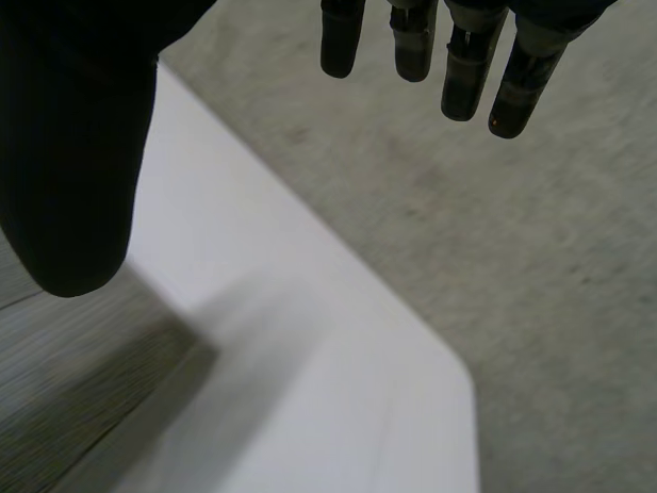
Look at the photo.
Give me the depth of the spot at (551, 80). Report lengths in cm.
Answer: 51.7 centimeters
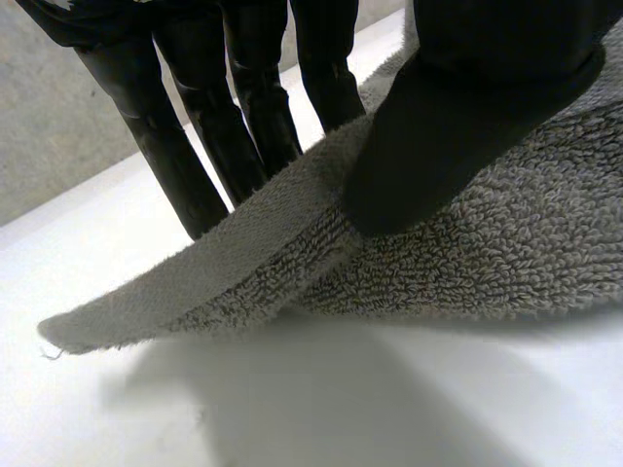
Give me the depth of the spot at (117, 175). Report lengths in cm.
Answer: 53.8 centimeters
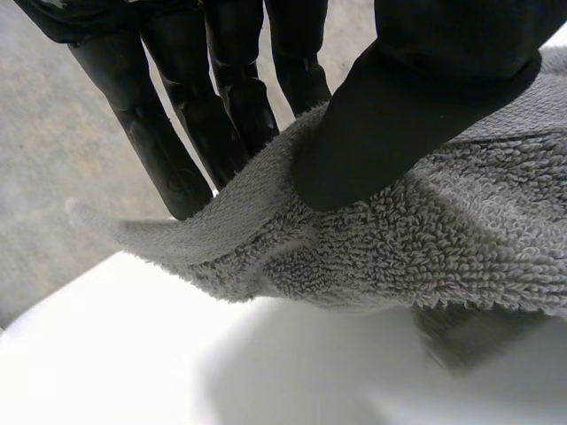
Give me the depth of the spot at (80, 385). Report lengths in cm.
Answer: 31.8 centimeters
